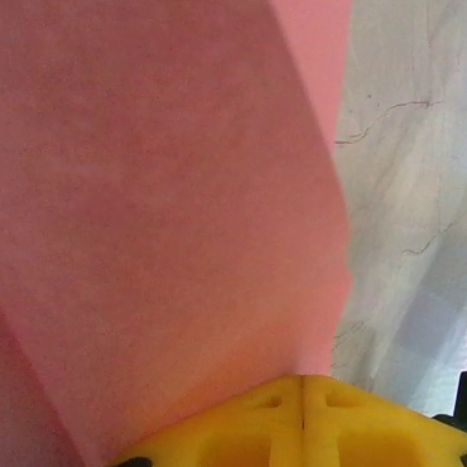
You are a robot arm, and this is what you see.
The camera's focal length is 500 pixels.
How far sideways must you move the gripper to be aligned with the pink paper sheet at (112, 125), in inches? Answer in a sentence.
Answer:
The horizontal offset in the image from the tool tip to the pink paper sheet at (112, 125) is 0.9 inches to the left.
